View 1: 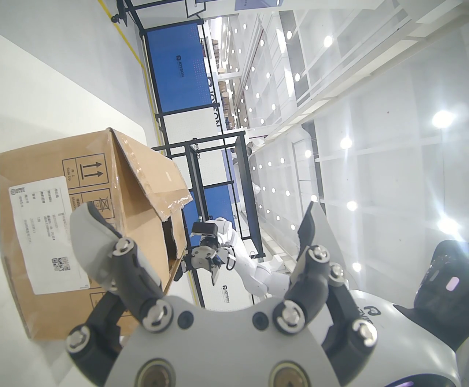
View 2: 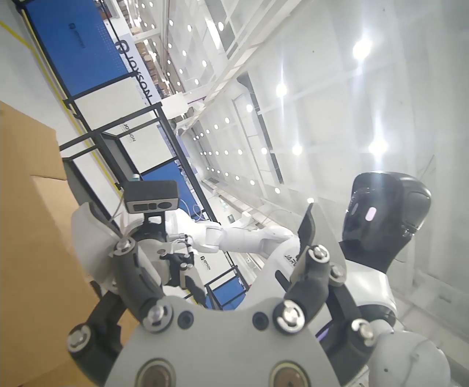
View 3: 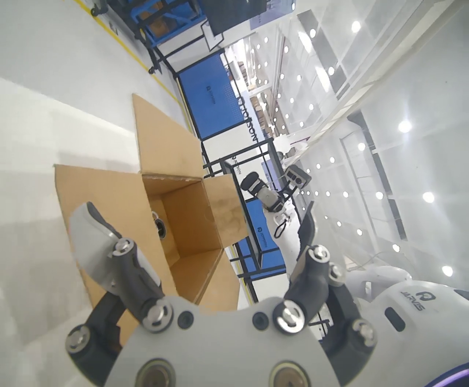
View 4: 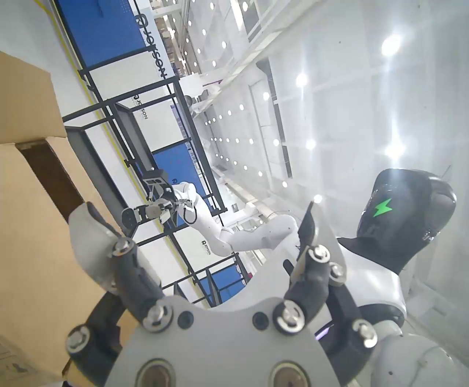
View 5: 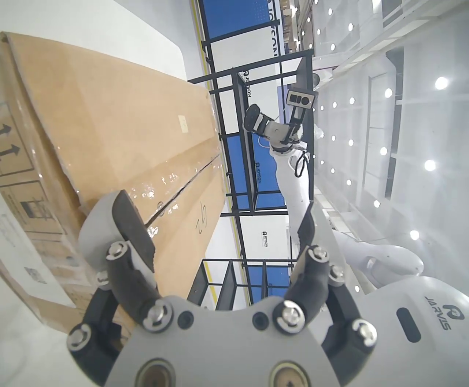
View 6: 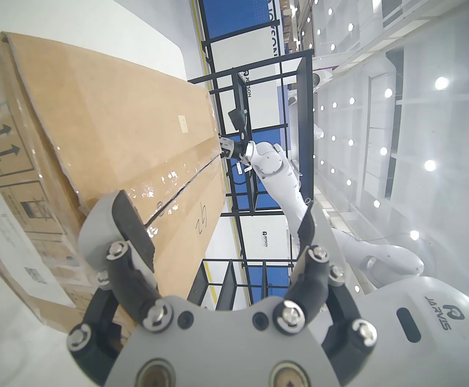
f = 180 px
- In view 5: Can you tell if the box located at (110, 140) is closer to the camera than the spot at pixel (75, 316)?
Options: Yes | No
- Yes
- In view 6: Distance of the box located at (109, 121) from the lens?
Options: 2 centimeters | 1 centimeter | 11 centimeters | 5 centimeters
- 11 centimeters
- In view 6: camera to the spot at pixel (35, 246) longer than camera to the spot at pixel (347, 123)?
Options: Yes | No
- No
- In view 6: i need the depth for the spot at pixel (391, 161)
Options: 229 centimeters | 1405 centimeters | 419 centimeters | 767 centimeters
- 419 centimeters
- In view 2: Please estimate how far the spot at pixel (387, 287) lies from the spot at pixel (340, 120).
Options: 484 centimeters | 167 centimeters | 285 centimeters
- 484 centimeters
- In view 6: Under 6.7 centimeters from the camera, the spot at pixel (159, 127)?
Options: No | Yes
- No
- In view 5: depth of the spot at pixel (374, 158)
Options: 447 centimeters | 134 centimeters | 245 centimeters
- 447 centimeters
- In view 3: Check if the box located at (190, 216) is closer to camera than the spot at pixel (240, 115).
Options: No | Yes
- Yes
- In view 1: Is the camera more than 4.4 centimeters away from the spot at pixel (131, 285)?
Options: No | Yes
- Yes
